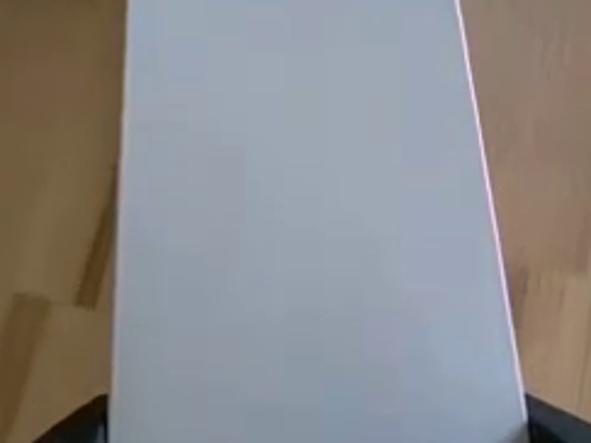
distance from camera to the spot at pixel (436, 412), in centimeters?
8.9 cm

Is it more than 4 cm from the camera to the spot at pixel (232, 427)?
Yes

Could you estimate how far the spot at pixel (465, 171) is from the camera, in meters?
0.106 m

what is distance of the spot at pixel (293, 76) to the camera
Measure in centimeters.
11.1 cm

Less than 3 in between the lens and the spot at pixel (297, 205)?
No

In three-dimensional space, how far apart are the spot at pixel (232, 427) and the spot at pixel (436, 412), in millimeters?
23 mm

